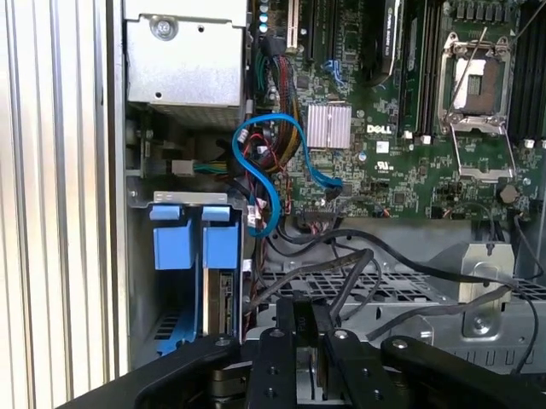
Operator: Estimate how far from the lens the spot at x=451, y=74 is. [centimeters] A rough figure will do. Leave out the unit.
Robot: 35
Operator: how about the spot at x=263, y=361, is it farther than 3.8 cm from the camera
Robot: Yes.
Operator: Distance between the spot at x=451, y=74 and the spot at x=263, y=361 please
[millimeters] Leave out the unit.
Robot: 366
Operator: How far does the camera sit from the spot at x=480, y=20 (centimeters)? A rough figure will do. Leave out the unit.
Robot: 34
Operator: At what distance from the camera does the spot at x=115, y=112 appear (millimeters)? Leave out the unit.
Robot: 182
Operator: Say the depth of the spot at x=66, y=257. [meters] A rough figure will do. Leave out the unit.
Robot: 0.35
